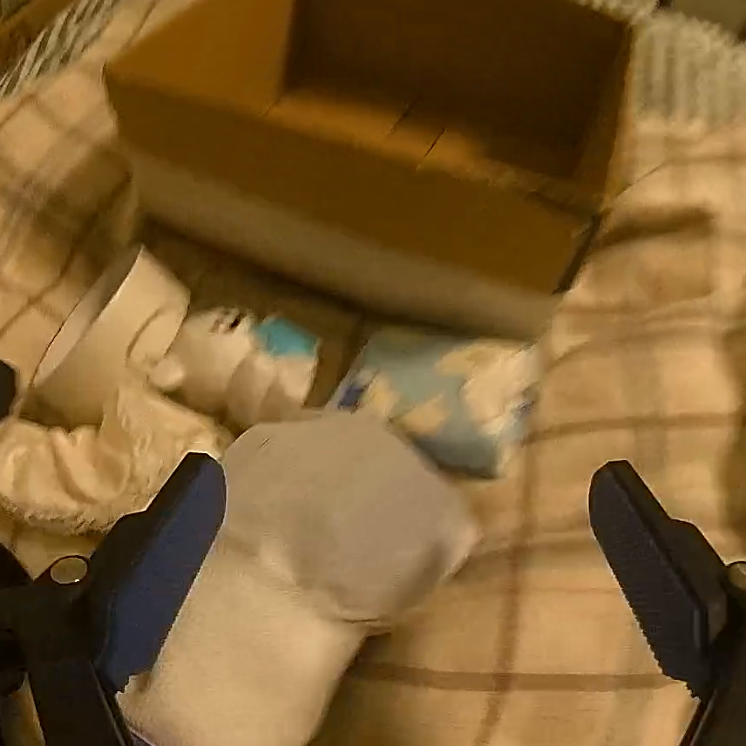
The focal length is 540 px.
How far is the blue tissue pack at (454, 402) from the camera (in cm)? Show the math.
Real size ≈ 7.2 cm
Edges: (343, 382), (524, 415)
Size in the image = √((524 − 343)² + (415 − 382)²) = 184 px
Depth = focal length × real size ÷ size in the image = 540 × 7.2 ÷ 184 = 21.1 cm
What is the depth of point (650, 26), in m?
0.418
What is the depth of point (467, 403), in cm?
19.1
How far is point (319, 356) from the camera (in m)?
0.244
